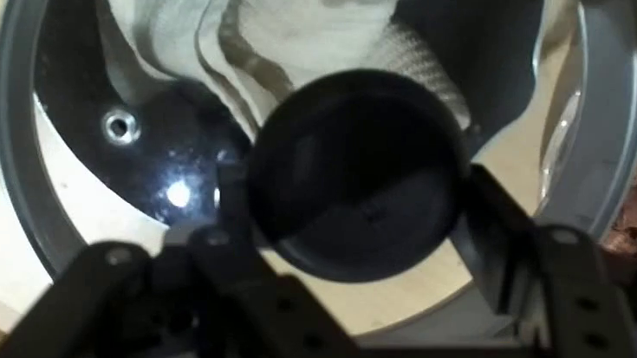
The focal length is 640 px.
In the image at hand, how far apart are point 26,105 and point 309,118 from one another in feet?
0.358

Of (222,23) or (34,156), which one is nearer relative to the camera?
(34,156)

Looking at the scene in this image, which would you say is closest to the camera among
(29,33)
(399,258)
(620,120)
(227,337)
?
(227,337)

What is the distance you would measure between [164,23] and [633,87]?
0.531 ft

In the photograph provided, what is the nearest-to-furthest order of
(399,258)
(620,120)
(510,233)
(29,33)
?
(510,233) < (399,258) < (29,33) < (620,120)

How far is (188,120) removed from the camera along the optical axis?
23.9cm

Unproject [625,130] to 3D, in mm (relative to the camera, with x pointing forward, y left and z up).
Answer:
(218, -97, 16)

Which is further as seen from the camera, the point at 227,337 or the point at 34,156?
the point at 34,156

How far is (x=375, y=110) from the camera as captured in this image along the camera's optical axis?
0.485 ft

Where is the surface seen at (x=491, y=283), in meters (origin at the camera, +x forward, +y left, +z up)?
(0.149, -0.038, -0.023)

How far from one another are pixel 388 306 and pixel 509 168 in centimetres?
10.8

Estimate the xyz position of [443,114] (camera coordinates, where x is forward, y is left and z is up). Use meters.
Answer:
(0.151, -0.028, 0.015)

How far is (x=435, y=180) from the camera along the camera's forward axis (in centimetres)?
15.5

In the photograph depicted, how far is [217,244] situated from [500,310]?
6.5cm

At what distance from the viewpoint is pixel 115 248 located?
114mm

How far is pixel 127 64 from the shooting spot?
0.239 meters

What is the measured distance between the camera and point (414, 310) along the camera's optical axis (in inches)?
15.75

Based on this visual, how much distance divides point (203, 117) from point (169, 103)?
0.60 inches

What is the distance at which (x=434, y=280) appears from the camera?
1.293ft

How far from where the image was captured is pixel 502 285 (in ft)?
0.471

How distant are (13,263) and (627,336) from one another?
359mm

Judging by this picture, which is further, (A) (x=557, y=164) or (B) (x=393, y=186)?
(A) (x=557, y=164)

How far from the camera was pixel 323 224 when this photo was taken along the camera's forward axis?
0.155m
